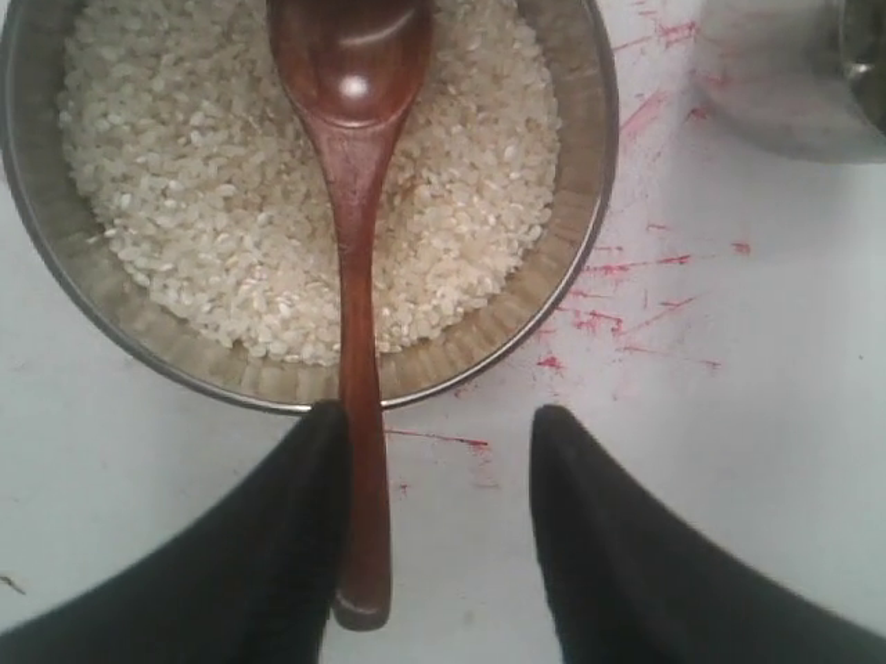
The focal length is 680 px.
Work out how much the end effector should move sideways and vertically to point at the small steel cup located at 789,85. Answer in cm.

right by 9.5 and up by 6.2

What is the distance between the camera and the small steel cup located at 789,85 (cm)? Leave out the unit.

18.4

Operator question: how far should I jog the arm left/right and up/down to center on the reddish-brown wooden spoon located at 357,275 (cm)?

left by 2.0 and up by 1.7

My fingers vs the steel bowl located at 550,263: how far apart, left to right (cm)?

right by 3.1

